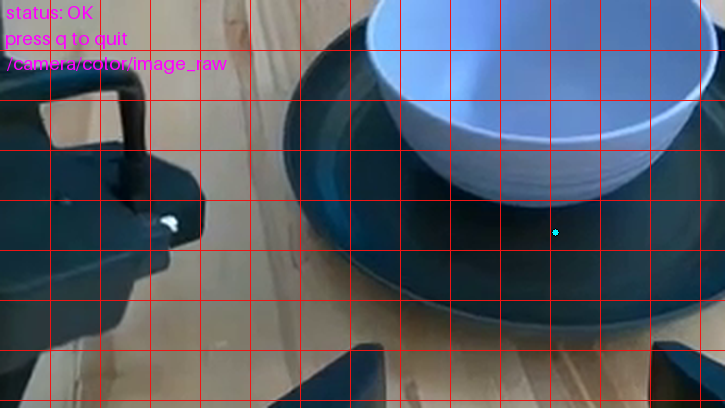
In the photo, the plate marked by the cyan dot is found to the right of the gripper.
